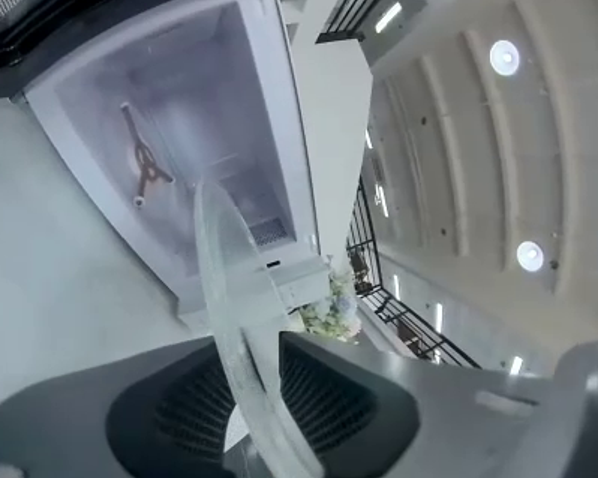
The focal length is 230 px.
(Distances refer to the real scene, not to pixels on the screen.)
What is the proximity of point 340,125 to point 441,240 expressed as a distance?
15.441ft

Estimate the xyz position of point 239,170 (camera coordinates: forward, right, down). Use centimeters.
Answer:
(49.1, -13.5, -15.8)

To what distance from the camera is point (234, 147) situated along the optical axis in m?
0.461

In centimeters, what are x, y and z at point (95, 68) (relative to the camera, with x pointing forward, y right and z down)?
(12.5, -18.1, -15.9)

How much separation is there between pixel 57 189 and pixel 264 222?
0.278m

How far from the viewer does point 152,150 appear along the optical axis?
1.062 feet

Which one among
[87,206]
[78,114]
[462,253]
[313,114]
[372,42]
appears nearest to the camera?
[78,114]

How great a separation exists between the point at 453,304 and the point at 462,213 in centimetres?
256.6

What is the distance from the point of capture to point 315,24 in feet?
8.444

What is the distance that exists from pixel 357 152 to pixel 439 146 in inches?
125.33

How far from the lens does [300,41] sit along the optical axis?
9.620 ft

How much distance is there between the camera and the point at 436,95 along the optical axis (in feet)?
15.604

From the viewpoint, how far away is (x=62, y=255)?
0.140m

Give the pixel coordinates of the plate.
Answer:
(237,310)

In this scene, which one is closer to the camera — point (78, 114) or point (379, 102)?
point (78, 114)

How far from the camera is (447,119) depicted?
4.800 meters

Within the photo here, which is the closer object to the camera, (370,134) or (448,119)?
(448,119)

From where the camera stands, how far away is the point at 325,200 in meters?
3.833
